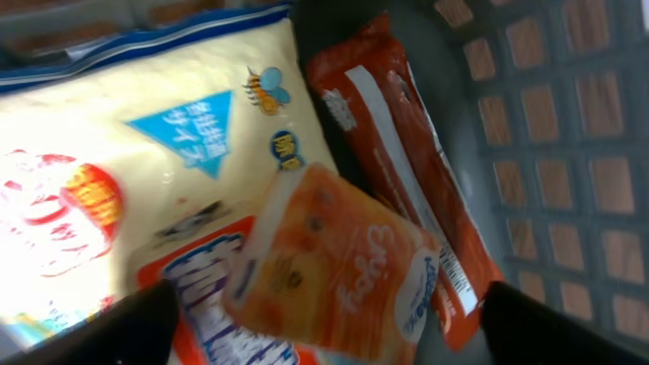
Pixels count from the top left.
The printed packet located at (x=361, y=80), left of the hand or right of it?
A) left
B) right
B)
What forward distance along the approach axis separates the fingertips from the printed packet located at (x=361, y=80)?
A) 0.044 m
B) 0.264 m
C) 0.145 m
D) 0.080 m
D)
